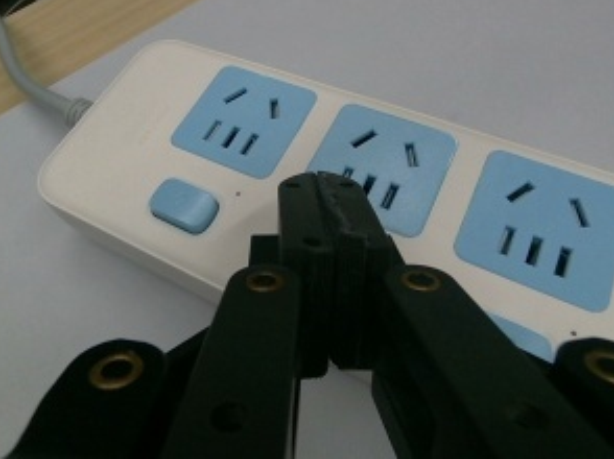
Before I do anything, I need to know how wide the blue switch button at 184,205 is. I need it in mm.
12 mm wide.
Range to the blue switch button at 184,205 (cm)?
12.0 cm or so.
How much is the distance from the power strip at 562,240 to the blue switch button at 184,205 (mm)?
I get 94 mm.
